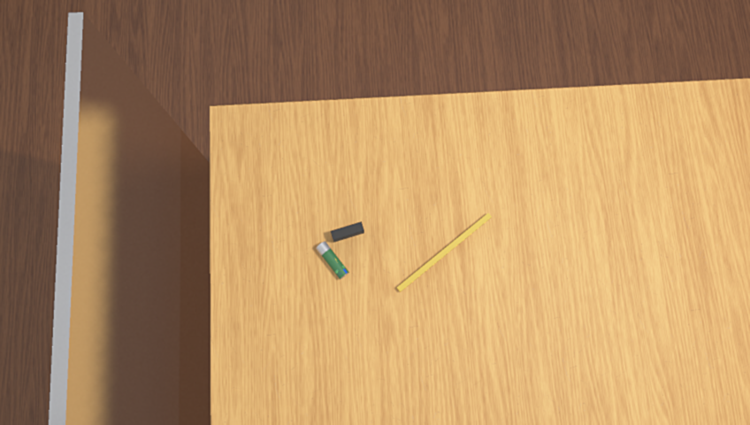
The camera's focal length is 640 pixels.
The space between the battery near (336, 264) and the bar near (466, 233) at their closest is 87 mm.
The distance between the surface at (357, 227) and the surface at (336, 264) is 75 mm.
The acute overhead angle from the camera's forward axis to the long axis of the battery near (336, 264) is 40°.
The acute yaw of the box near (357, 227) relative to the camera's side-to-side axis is 17°.
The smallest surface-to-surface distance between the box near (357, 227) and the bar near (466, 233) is 112 mm.
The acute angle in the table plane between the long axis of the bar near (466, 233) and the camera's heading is 49°.
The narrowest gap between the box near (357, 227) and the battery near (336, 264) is 11 mm.
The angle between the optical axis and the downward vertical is 12°.
